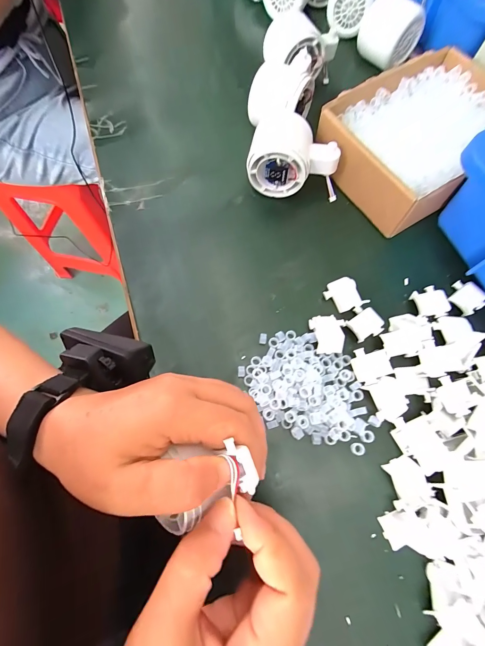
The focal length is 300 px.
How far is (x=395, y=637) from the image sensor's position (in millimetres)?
192

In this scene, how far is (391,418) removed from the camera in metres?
0.230

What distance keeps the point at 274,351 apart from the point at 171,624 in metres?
0.172

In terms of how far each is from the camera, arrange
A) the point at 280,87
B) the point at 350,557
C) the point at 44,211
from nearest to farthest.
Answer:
1. the point at 350,557
2. the point at 280,87
3. the point at 44,211

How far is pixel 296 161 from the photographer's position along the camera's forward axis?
0.878ft

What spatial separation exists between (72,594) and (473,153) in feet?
1.607

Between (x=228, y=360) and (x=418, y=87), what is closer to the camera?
(x=228, y=360)

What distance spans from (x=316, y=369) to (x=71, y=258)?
0.985 m

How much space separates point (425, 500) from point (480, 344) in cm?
12.9

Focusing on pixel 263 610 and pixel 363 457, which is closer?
pixel 263 610

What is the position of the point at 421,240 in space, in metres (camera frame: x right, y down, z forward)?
(0.179, -0.082, 0.295)

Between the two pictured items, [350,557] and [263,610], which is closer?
[263,610]

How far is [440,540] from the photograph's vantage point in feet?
0.654

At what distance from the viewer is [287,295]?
0.893ft

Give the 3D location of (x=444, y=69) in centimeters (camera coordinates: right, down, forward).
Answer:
(21.4, -26.9, 31.3)

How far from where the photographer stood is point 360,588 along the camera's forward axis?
20.2 centimetres

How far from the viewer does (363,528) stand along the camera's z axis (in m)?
0.213

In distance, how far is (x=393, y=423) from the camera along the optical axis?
230 millimetres

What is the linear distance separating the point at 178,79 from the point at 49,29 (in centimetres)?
33.2

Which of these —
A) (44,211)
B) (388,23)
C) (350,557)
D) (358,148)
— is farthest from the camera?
(44,211)

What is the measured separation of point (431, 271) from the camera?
0.924 ft

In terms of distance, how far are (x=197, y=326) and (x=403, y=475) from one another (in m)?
0.199

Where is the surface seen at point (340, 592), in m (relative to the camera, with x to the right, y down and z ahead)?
(0.067, 0.184, 0.201)
